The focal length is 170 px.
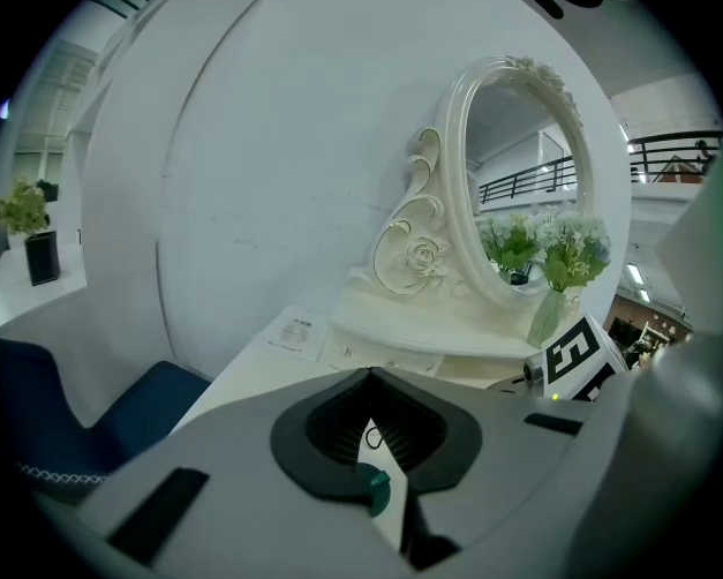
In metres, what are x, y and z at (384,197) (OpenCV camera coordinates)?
(0.045, -0.182, 0.319)

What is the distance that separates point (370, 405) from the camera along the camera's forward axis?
3.91 inches

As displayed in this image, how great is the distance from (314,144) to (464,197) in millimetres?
310

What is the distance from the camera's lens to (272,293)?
0.380 meters

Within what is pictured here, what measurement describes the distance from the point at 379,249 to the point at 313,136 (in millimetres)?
278

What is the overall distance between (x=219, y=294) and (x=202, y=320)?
5.21 inches

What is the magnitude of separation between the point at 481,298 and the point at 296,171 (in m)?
0.467

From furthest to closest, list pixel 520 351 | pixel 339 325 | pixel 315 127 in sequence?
pixel 315 127 > pixel 520 351 > pixel 339 325

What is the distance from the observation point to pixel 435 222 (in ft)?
0.935

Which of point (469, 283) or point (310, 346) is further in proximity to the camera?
point (469, 283)

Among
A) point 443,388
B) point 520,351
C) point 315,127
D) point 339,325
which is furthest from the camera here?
point 315,127

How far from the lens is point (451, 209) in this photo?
268 mm

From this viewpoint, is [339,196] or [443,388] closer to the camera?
[443,388]

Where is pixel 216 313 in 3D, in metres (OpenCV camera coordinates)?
(-0.405, 0.068, 0.404)

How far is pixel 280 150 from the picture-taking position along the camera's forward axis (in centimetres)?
29.0

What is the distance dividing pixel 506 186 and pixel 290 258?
18.874 ft

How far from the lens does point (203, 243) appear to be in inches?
13.69

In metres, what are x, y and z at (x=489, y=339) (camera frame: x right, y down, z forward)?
(0.234, 0.093, 0.271)

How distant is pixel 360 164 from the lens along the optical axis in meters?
0.301

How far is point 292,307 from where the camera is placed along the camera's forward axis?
381 mm

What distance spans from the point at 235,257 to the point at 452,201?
1.551 feet

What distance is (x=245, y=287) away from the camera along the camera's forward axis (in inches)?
14.91

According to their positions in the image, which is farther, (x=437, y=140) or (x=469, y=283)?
(x=469, y=283)
